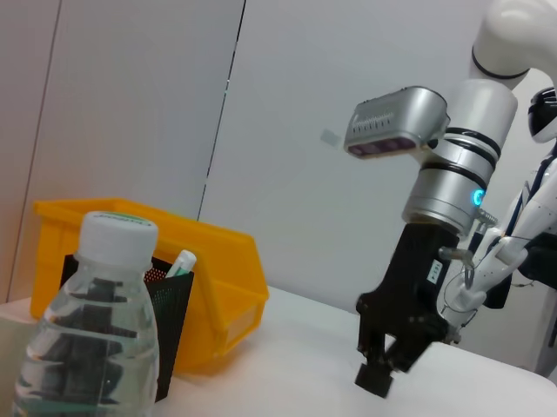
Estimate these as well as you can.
Estimate how far from the lens the spot at pixel (421, 346) is. Answer: 46.7 cm
Which is farther away in this picture, the pen holder seen at (169, 321) or the bottle seen at (86, 339)? Answer: the pen holder
If you stretched a string from the pen holder seen at (169, 321) straight to the bottle seen at (86, 339), how long would it be? Answer: 20.9 cm
distance camera the spot at pixel (217, 367) Answer: 53.6 cm
At what distance from the camera does the spot at pixel (107, 284) appear? Answer: 21.9 cm
